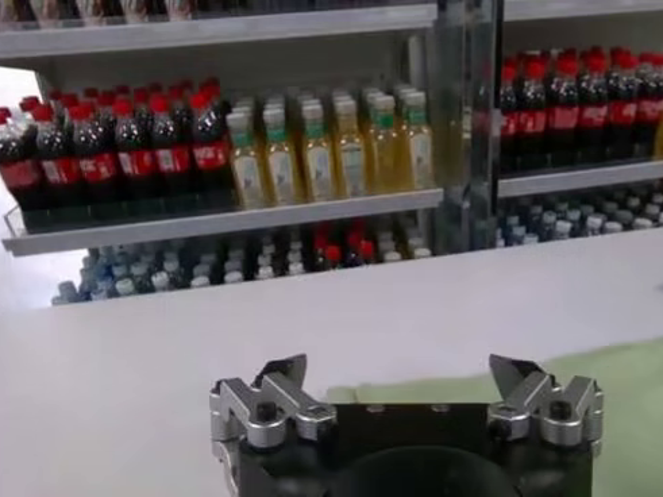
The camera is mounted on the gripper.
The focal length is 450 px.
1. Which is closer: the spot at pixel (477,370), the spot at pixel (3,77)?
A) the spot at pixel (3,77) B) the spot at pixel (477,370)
B)
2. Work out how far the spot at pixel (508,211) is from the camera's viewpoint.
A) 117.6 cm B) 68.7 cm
A)
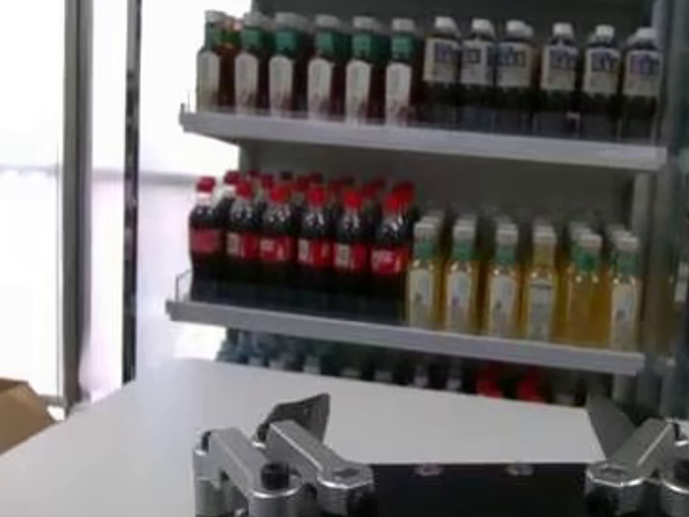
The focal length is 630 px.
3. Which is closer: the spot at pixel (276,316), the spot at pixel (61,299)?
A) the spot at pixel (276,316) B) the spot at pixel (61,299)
A)
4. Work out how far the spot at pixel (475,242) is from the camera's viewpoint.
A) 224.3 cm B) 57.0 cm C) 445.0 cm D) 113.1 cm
D)
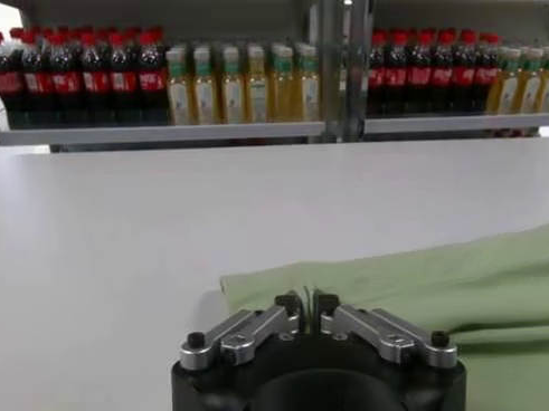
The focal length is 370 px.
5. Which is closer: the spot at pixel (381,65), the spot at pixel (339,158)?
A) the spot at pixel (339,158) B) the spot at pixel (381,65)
A)
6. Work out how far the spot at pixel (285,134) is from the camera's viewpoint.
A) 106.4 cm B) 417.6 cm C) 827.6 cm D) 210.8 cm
A)
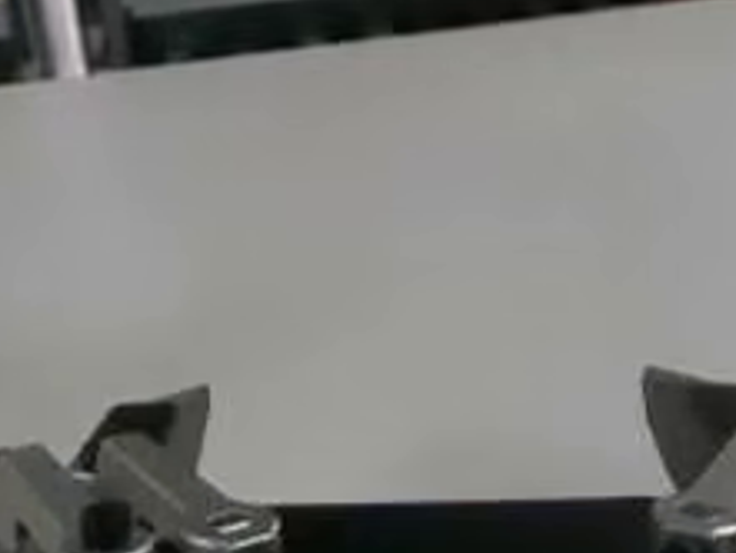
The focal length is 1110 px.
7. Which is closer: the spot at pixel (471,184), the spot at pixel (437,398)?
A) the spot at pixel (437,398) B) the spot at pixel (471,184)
A)
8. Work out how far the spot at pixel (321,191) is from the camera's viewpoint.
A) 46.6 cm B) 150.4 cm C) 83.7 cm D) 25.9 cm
A)
